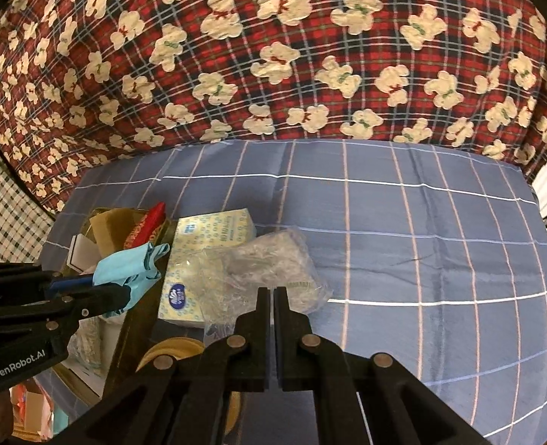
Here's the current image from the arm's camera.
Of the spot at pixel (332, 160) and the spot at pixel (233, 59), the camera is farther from the spot at pixel (332, 160).
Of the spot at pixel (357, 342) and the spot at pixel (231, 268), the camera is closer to the spot at pixel (231, 268).
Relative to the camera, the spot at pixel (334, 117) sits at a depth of 37 cm.
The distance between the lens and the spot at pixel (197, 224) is 26 cm.
